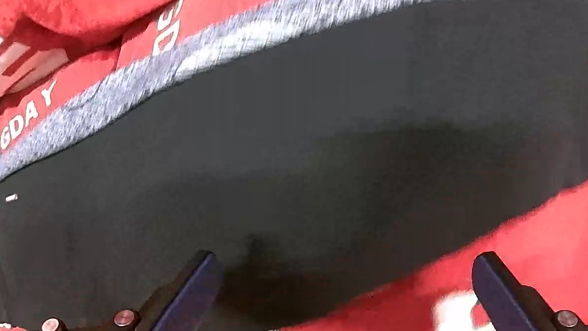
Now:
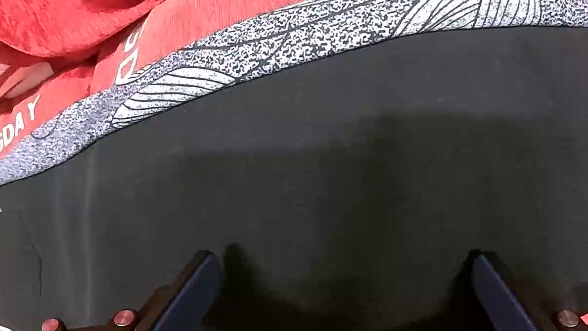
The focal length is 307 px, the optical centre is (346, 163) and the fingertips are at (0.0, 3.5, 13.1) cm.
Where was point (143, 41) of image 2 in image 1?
[184, 15]
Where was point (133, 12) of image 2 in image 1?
out of view
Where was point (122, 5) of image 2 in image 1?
out of view
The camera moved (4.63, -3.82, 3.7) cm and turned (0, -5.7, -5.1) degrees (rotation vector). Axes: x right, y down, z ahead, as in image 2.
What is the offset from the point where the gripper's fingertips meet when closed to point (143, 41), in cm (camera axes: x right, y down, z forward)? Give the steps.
Match in image 1: (184, 15)
Lens distortion: too large to triangulate
Depth by eye ≈ 16.7 cm
Right of the camera ≈ -14.2 cm
Down from the camera ≈ -8.5 cm
Offset = (right, down, depth) − fingertips = (-14.2, -8.5, 16.7) − (0.0, 3.5, 13.1) = (-14.2, -12.0, 3.6) cm
Between the fingers? no
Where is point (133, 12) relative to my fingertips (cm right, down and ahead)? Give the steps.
Match in image 1: out of view, so can't triangulate
Depth by eye ≈ 17.3 cm
Right of the camera ≈ -16.5 cm
Down from the camera ≈ -11.7 cm
Offset = (right, down, depth) − fingertips = (-16.5, -11.7, 17.3) − (0.0, 3.5, 13.1) = (-16.5, -15.2, 4.2) cm
Between the fingers? no
